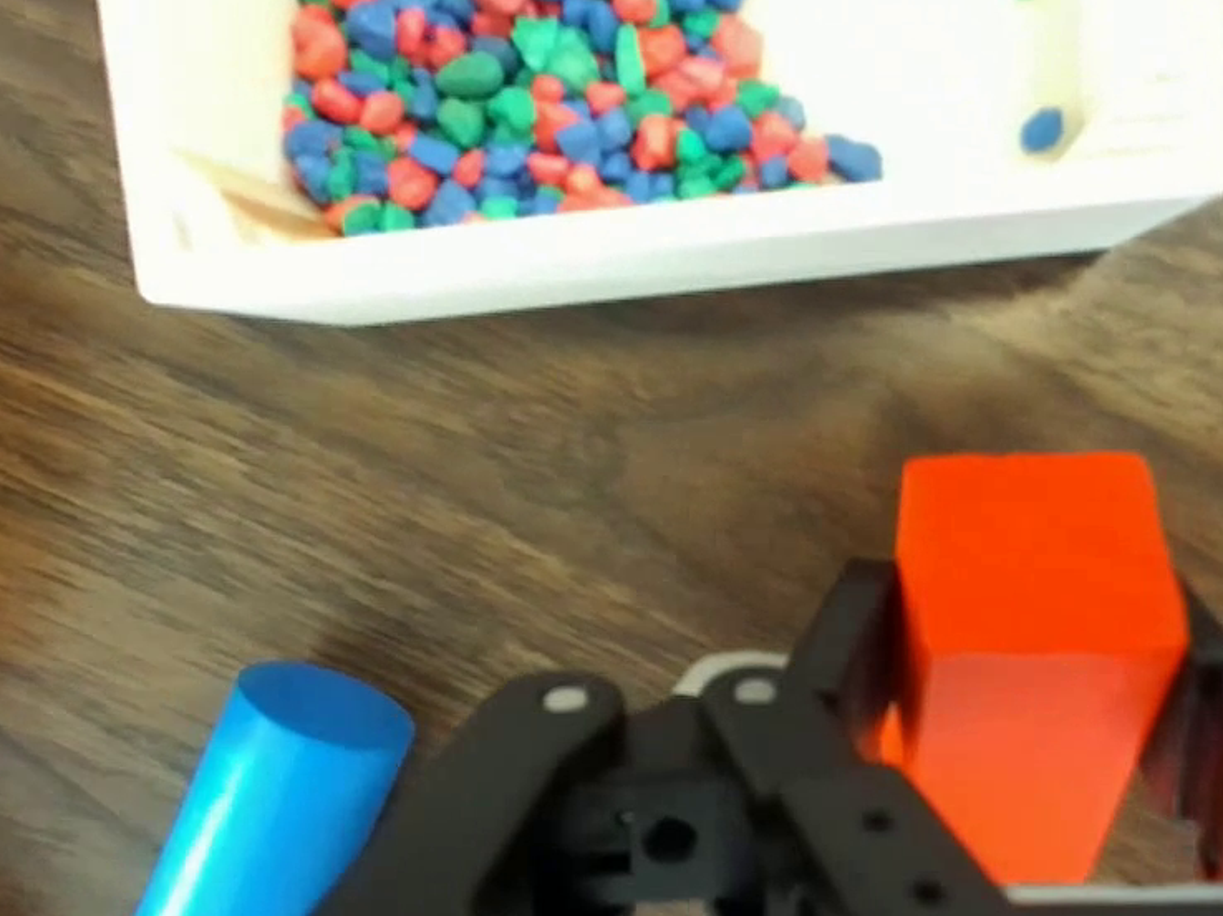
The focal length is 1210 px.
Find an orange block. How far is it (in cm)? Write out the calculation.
Position in the image: (1039, 562)
Edge pixels: (902, 647), (1173, 681)
Size in pixels = √((1173 − 902)² + (681 − 647)²) = 273 px
Real size ≈ 3.1 cm
Depth = focal length × real size ÷ size in pixels = 1210 × 3.1 ÷ 273 = 13.7 cm
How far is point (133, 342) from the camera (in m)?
0.21
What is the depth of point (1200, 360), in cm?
20.3
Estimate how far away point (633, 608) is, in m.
0.21
